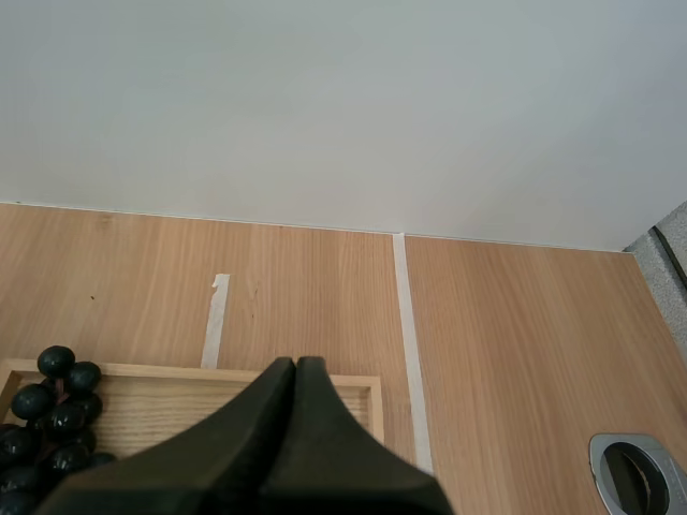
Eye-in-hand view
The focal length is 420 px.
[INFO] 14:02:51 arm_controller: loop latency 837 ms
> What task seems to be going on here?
It isn't clear from this one picture, though the gripper is over a tray with a cluster of dark balls in it, so it may be about to handle them.
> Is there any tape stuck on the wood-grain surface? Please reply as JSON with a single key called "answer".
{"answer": "yes"}
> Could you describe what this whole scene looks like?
A wood-grain surface with strips of pale tape on it sits beneath a plain, light-coloured area that fills the top of the picture. At the lower left, a cluster of glossy dark balls lies in a shallow wooden tray, partly hidden by the black jaws at the bottom edge. A grey fitting with a dark recessed centre is set at the lower right.
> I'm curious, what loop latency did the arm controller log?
The arm controller logged a loop latency of 837 ms.
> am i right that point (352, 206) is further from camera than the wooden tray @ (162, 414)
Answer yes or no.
Yes
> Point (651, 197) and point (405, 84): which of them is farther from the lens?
point (651, 197)
